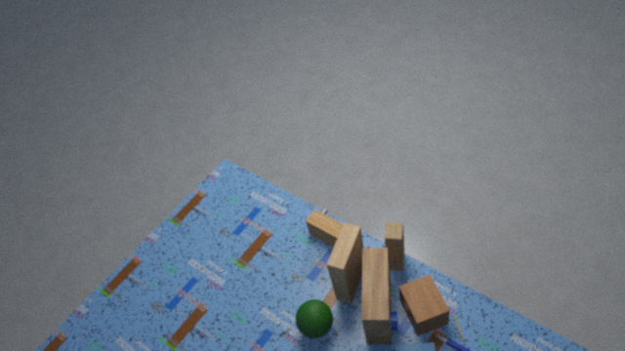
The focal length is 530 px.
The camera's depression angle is 51 deg.
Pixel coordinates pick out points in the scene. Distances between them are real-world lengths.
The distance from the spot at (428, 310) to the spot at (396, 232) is 12.8 centimetres.
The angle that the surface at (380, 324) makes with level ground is 88 deg.
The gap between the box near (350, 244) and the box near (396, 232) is 3.7 centimetres.
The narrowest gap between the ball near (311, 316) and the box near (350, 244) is 2.6 centimetres.
